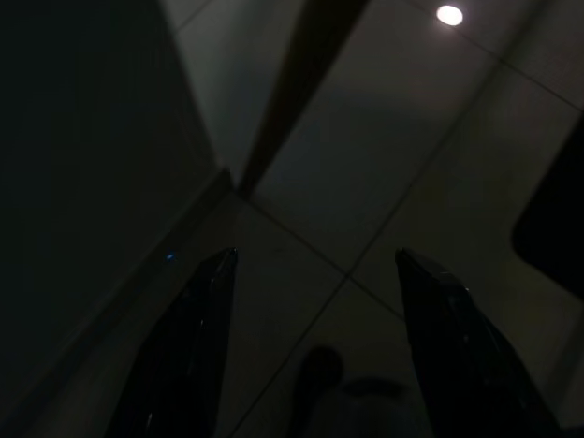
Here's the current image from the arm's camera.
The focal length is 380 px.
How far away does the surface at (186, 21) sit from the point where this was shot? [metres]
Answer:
0.794
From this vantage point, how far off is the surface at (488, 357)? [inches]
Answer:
2.7
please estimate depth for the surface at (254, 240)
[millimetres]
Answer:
674
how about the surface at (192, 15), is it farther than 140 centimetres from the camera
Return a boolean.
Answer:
false
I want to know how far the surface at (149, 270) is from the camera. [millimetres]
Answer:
605
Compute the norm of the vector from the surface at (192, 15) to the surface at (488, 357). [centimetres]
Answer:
90.0
